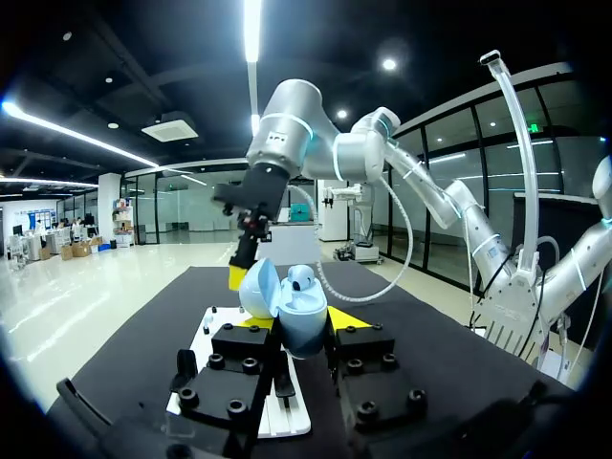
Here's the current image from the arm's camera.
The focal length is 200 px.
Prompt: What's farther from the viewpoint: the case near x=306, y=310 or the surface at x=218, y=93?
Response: The more distant is the surface at x=218, y=93.

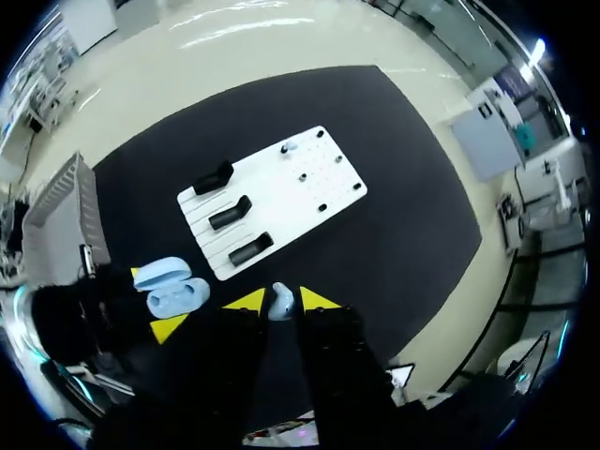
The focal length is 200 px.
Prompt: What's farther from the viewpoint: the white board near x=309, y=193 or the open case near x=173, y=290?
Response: The more distant is the white board.

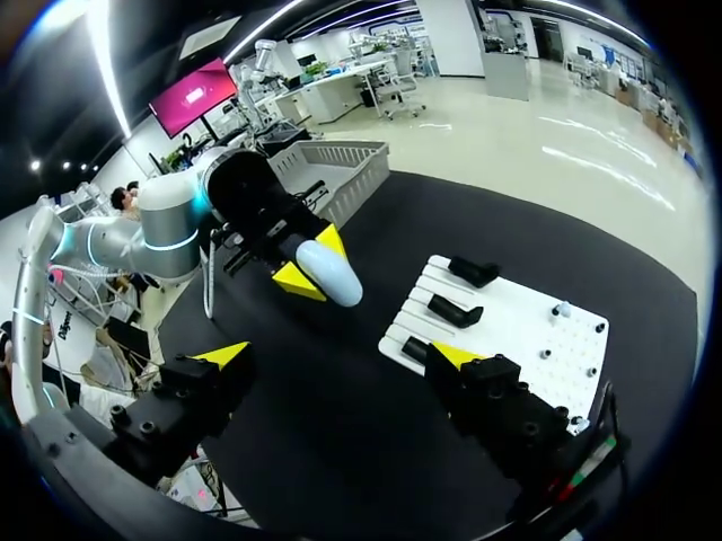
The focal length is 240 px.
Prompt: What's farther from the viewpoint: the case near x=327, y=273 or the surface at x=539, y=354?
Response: The more distant is the surface at x=539, y=354.

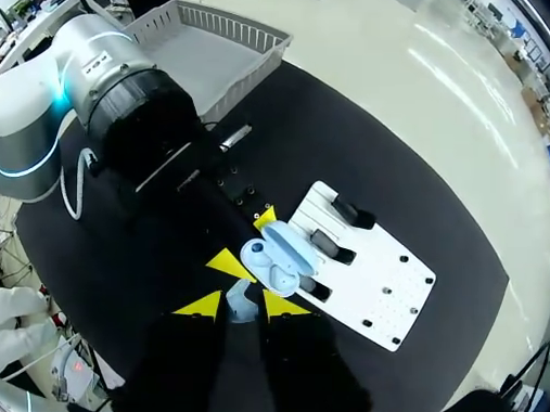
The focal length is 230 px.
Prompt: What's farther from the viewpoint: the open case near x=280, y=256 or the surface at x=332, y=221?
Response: The more distant is the surface at x=332, y=221.

